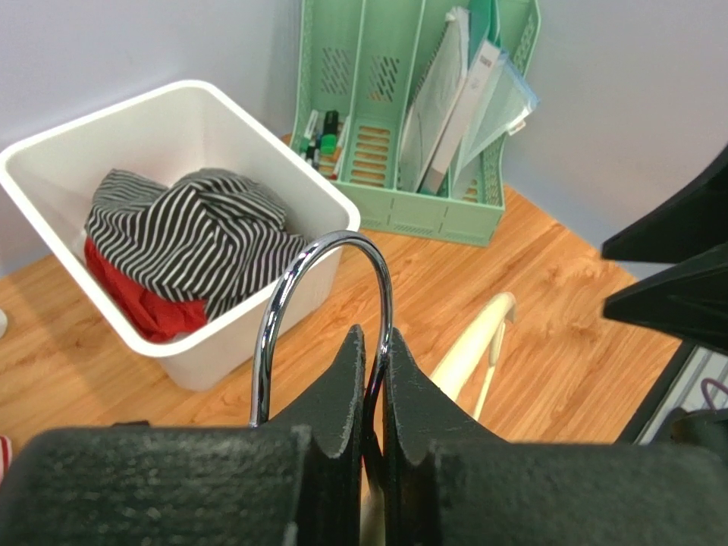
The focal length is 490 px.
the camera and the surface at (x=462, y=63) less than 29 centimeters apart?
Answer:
No.
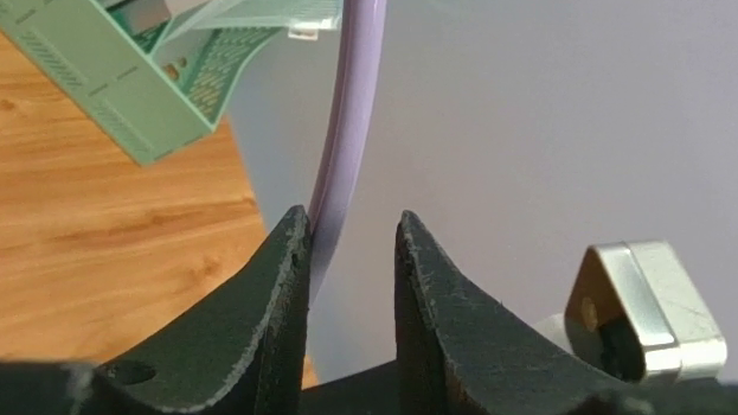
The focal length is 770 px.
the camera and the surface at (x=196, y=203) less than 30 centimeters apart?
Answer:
No.
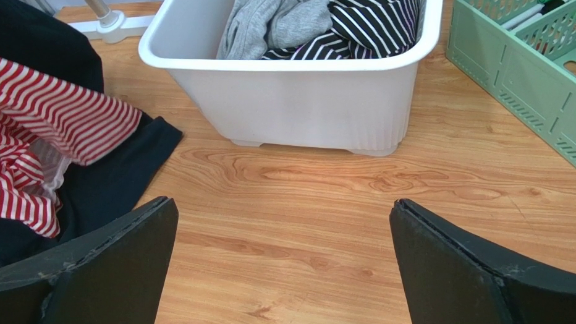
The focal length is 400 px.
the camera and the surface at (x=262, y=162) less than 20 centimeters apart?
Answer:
No.
